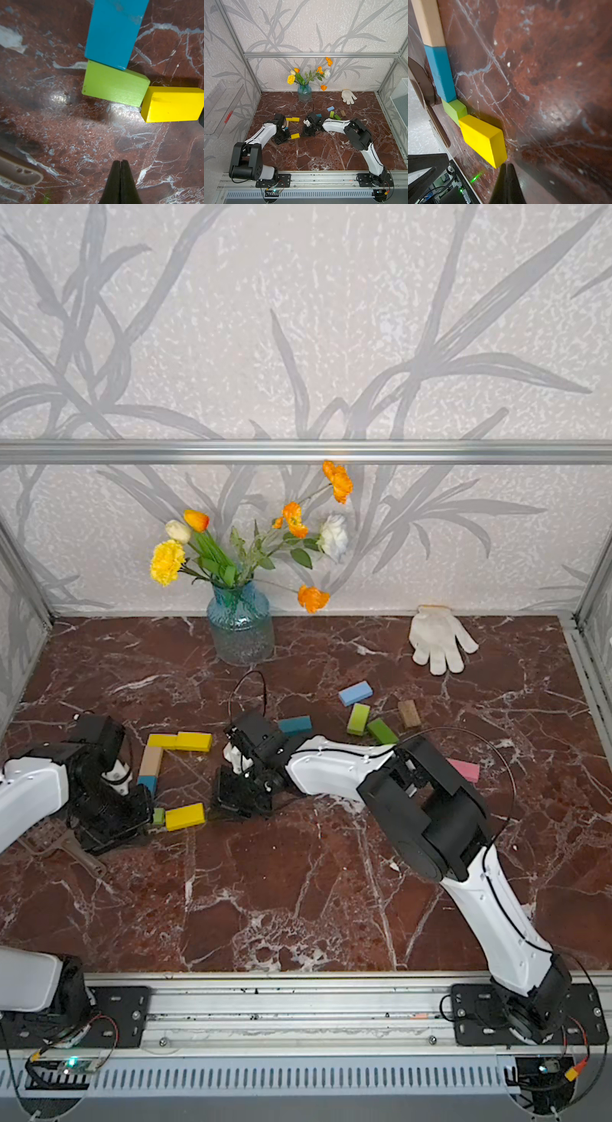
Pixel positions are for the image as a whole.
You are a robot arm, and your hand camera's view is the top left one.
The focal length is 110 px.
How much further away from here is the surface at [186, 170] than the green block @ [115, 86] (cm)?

8.5

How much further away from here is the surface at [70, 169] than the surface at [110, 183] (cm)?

7.4

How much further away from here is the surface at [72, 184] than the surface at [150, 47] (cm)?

6.9

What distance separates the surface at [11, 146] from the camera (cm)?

12.1

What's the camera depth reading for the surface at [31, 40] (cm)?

8.4

